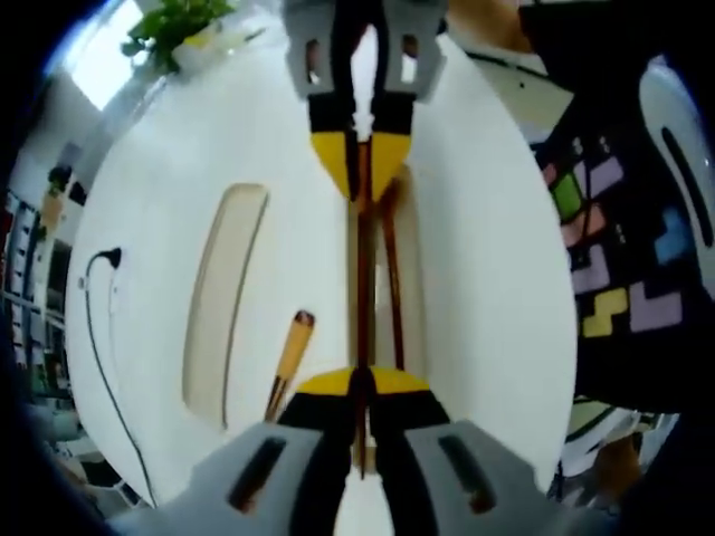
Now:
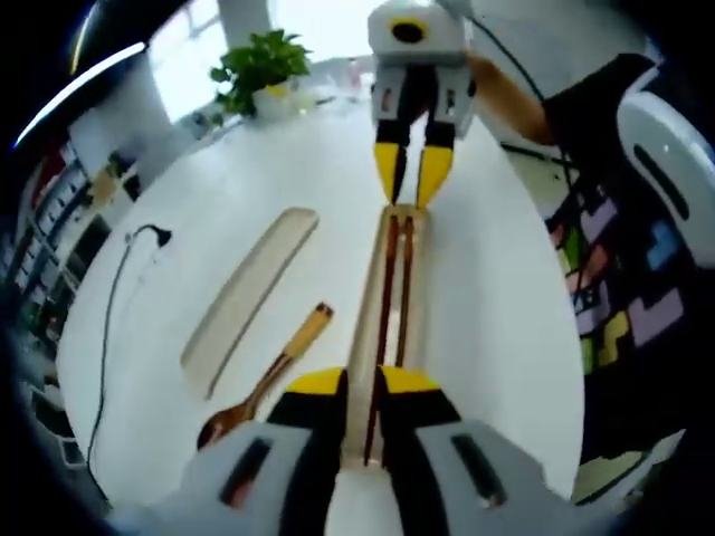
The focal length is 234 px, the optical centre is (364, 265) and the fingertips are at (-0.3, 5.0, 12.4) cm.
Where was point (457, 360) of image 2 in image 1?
[450, 354]
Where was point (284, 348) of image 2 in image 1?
[277, 370]
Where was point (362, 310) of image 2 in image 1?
[348, 307]
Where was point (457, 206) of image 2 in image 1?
[431, 151]
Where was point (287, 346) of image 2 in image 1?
[279, 367]
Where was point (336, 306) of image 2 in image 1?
[316, 309]
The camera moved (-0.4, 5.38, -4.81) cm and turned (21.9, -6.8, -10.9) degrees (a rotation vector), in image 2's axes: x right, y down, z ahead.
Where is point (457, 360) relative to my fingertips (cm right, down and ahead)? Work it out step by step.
Match in image 1: (450, 354)
Lens distortion: large, but it mostly cancels out here
With the camera's turn undone = (450, 354) rotated by (-21.9, 6.8, 10.9) degrees = (479, 517)
Disparity in y = 517 - 360 = 157 px
Pixels from centre = 517 - 265 = 252 px
Depth = (focal length × move down - pixels from centre × move ahead) / disparity = (234 × 5.38 - 252 × (-4.81)) / 157 = (1258.92 - (-1212.12)) / 157 = 2471.04 / 157 = 15.7 cm
Right of the camera ≈ 7.1 cm
Down from the camera ≈ 7.2 cm
From the fingertips = (right, down, depth) - fingertips = (7.1, 7.2, 15.7) - (-0.3, 5.0, 12.4) = (7.4, 2.2, 3.3) cm
Between the fingers? no
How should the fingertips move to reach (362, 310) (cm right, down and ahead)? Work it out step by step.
Match in image 1: (348, 307)
Lens distortion: small
With the camera's turn undone = (348, 307) rotated by (-21.9, 6.8, 10.9) degrees = (357, 409)
Disparity in y = 409 - 310 = 99 px
Pixels from centre = 409 - 265 = 144 px
Depth = (focal length × move down - pixels from centre × move ahead) / disparity = (234 × 5.38 - 144 × (-4.81)) / 99 = (1258.92 - (-692.64)) / 99 = 1951.56 / 99 = 19.7 cm
Right of the camera = (x - centre x) × depth / focal length = (362 - 364) × 19.7 / 234 = -0.2 cm
Down from the camera = (y - centre y) × depth / focal length = (310 - 265) × 19.7 / 234 = 3.8 cm
From the fingertips = (right, down, depth) - fingertips = (-0.2, 3.8, 19.7) - (-0.3, 5.0, 12.4) = (0.1, -1.2, 7.3) cm
Between the fingers? no
